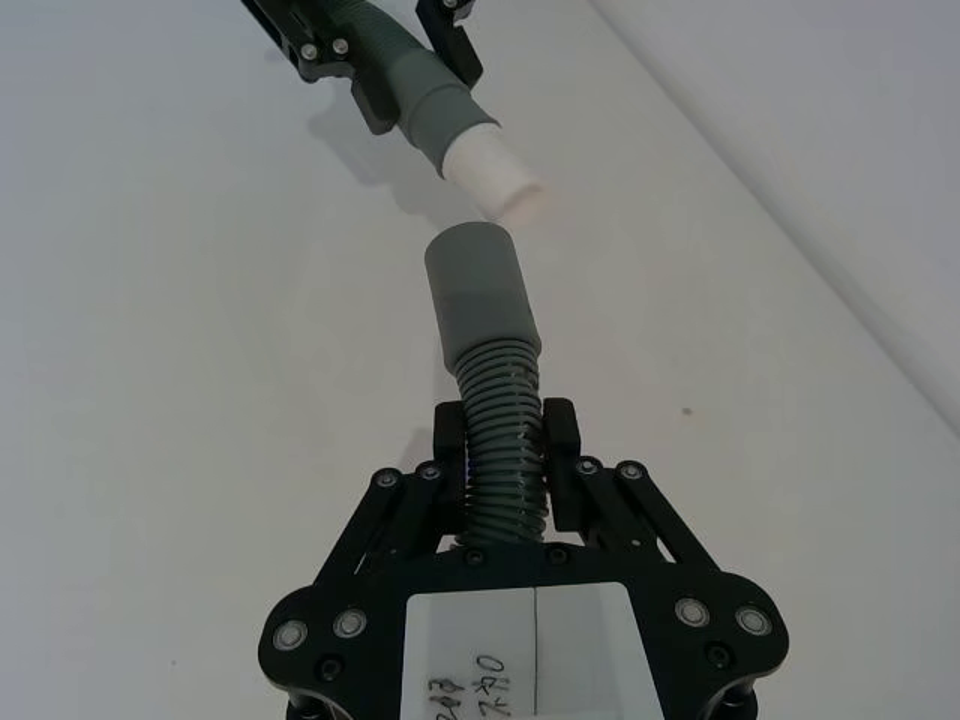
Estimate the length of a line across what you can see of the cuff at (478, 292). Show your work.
Physical span ≈ 2.7 cm
Opposite edges: (434, 304), (522, 281)
Span in the image = √((522 − 434)² + (304 − 281)²) = 91 px
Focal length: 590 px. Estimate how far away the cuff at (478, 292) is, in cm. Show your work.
Depth = focal length × physical span ÷ span in the image = 590 × 2.7 ÷ 91 = 17.5 cm
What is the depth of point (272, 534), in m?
0.227
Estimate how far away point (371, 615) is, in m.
0.106
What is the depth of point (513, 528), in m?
0.146
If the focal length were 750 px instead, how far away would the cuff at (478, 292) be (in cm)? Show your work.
Depth = focal length × physical span ÷ span in the image = 750 × 2.7 ÷ 91 = 22.3 cm
